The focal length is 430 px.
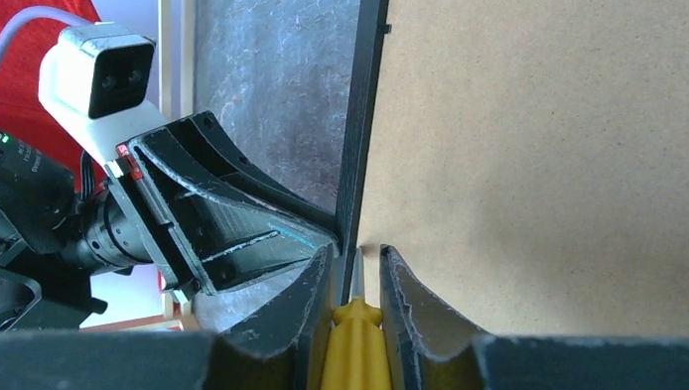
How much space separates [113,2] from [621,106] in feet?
2.028

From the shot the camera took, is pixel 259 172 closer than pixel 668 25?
No

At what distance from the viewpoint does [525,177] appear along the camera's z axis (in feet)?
0.470

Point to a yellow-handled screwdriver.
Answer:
[352,374]

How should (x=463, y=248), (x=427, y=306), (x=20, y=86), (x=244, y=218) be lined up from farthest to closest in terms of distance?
1. (x=20, y=86)
2. (x=244, y=218)
3. (x=463, y=248)
4. (x=427, y=306)

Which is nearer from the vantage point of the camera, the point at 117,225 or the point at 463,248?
the point at 463,248

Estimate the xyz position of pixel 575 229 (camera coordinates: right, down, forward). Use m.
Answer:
(0.071, 0.011, 0.129)

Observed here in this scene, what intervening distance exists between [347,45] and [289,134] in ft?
0.333

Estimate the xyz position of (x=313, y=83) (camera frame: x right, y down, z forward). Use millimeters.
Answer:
(-22, -79, 311)

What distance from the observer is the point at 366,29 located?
0.706 feet

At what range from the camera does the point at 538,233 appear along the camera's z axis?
13.9 cm

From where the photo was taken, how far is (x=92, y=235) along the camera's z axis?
27.4cm

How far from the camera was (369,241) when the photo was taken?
22.2 centimetres

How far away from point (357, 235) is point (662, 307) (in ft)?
0.476

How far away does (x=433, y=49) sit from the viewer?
0.180 meters

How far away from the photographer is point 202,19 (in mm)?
553

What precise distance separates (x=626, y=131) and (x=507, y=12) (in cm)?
6.0

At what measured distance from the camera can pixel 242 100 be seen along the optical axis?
43.9cm
